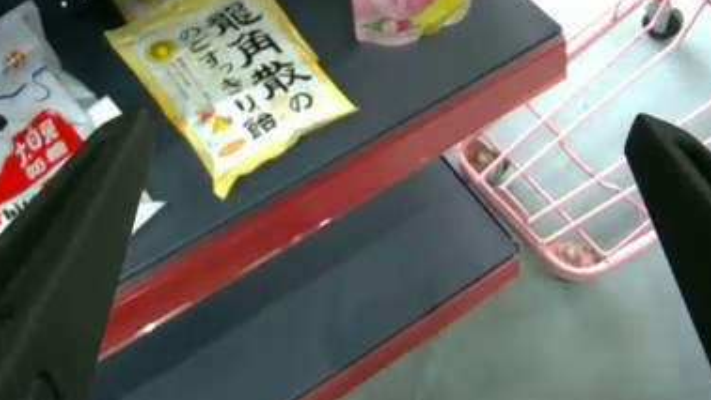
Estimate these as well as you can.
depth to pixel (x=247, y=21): 20.8 inches
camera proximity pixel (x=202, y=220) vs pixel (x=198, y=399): pixel (x=202, y=220)
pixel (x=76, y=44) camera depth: 21.8 inches
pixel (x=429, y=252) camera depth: 34.4 inches
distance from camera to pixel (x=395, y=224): 35.2 inches
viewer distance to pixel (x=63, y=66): 21.3 inches
